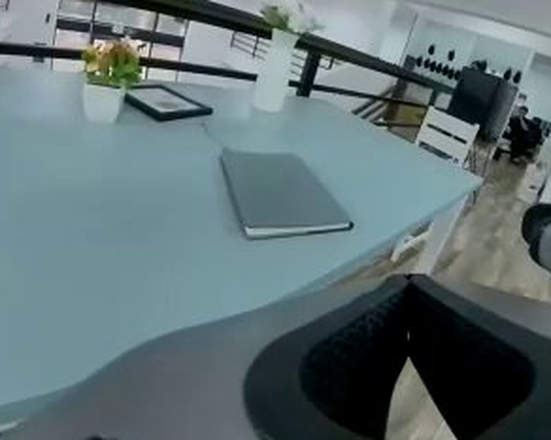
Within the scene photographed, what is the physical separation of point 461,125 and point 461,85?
642mm

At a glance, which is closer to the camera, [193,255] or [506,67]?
[193,255]

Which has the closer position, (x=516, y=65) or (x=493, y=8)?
(x=493, y=8)

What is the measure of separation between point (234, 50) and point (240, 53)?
0.514 ft

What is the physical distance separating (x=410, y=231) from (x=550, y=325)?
443 mm

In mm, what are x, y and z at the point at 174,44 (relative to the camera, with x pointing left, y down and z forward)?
(2376, -3410, 5583)

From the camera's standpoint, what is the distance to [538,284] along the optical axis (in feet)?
4.66

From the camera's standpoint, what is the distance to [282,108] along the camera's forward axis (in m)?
0.89

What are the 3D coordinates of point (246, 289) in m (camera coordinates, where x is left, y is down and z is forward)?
(0.030, 0.068, 0.304)

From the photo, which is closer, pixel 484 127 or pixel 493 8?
pixel 484 127

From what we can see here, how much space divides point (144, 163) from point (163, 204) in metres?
0.11

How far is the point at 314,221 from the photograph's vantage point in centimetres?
39.9

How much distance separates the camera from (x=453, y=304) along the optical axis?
0.260 feet

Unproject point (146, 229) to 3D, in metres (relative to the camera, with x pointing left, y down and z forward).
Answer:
(0.144, 0.014, 0.344)

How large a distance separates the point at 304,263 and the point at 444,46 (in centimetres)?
564.1

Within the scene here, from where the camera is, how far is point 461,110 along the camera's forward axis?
1.71 meters

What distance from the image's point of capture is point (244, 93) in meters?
0.94

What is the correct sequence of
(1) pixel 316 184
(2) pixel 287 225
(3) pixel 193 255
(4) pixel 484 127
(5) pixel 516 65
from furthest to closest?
(5) pixel 516 65, (4) pixel 484 127, (1) pixel 316 184, (2) pixel 287 225, (3) pixel 193 255

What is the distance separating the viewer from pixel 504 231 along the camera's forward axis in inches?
78.45

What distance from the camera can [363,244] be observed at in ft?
1.27

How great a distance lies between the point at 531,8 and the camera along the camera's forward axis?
5.728ft

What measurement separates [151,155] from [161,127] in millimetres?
122

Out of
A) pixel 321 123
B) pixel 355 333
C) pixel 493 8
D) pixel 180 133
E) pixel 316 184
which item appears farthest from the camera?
pixel 493 8
